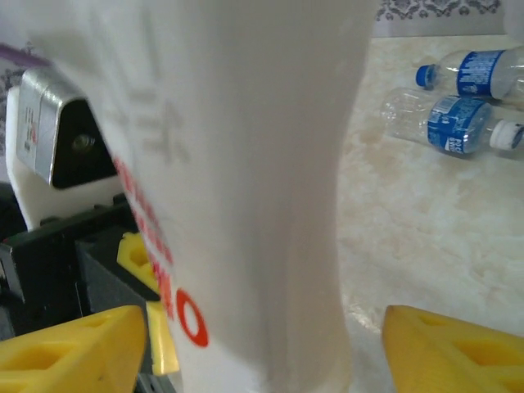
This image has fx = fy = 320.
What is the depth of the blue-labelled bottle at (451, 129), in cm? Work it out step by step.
Real size ≈ 6.5 cm
Edge pixels: (448, 151), (456, 96)
Apparent size = √((456 − 448)² + (151 − 96)²) = 56 px
Depth = focal length × real size / apparent size = 320 × 6.5 / 56 = 37.1 cm
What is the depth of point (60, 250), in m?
0.136
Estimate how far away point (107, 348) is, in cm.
7.1
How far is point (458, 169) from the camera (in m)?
0.403
